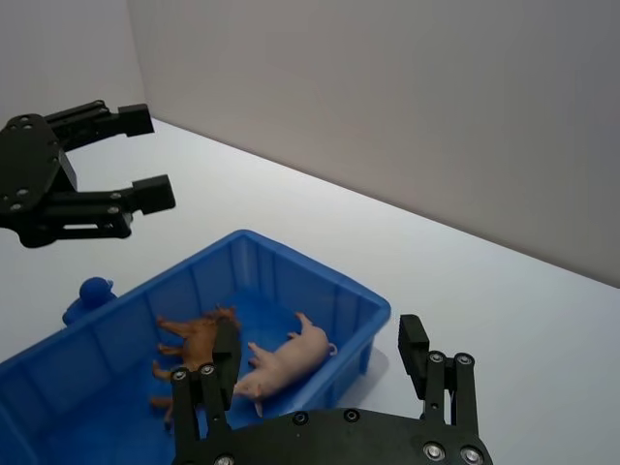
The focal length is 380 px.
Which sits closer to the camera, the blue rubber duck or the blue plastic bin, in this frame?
blue plastic bin
